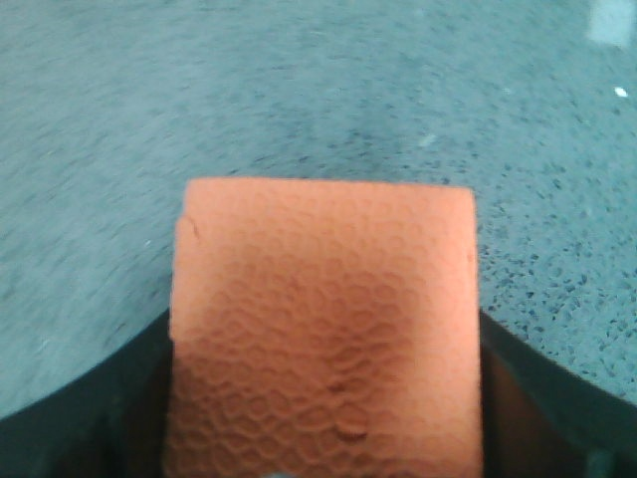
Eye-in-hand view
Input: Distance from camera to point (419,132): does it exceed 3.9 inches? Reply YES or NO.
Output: YES
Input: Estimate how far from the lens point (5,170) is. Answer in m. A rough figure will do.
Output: 0.23 meters
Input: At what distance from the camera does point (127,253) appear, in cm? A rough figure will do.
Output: 21 centimeters
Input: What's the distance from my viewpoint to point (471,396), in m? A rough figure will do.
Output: 0.09 meters
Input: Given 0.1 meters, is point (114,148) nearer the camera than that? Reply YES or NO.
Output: NO
